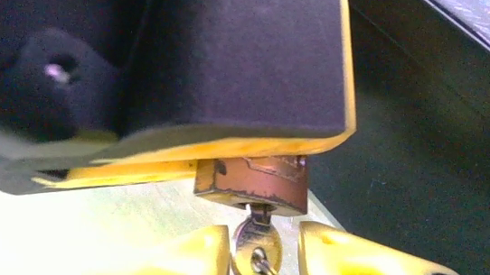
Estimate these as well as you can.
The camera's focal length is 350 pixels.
How far left or right should I steer the arm to line up with the padlock?
Answer:
Left: 0.6 cm
